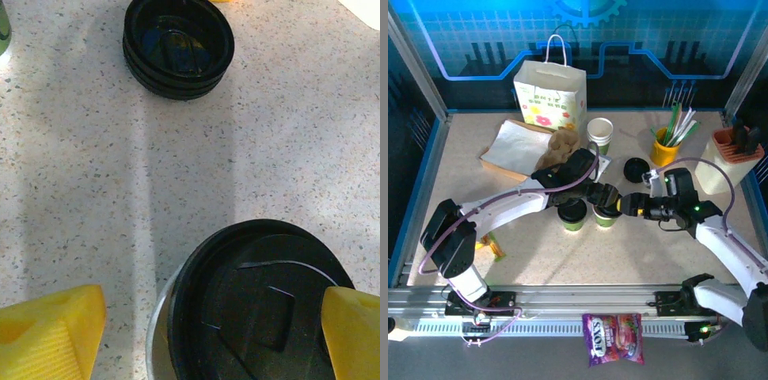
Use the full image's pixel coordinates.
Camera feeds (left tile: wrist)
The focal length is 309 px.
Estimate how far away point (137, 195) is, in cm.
24.6
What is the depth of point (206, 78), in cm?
24.3
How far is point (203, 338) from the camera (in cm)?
11.0
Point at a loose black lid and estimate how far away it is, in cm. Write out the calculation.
Position in the image: (178, 45)
Opposite edges: (123, 50), (234, 50)
Size in pixels = 234 - 123 = 111 px
Real size ~ 8.9 cm
Depth = focal length * real size / size in pixels = 309 * 8.9 / 111 = 24.8 cm
